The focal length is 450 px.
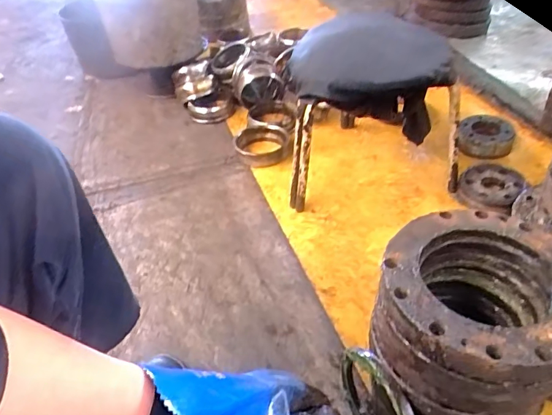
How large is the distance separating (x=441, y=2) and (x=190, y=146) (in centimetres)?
85.4

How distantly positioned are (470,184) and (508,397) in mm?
565

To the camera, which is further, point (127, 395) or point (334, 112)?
point (334, 112)

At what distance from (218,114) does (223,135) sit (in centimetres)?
9.6

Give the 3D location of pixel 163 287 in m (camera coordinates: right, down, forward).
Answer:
(-0.202, 0.143, 0.807)

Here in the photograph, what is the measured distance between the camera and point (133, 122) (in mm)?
1288

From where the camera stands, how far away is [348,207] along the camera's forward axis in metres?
0.916

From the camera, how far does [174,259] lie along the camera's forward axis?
2.781 ft

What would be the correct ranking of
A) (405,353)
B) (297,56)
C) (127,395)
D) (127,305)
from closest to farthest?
(127,395)
(405,353)
(127,305)
(297,56)

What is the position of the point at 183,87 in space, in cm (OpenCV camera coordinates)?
(-25.0, -32.2, 120.7)

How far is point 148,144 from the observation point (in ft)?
3.859

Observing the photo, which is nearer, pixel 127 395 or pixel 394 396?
pixel 127 395

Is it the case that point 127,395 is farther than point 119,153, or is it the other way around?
point 119,153

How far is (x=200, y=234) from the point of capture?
2.948ft

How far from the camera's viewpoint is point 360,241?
2.751 feet

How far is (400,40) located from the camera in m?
0.783

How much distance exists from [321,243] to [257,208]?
17.0 centimetres

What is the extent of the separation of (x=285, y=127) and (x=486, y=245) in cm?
66.4

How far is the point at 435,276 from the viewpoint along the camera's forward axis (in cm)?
55.8

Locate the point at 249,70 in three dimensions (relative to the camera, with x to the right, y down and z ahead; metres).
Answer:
(-0.065, -0.334, 1.095)

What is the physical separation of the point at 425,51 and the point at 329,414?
0.622 m

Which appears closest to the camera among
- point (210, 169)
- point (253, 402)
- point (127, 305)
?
point (253, 402)

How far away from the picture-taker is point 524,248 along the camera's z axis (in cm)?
47.7
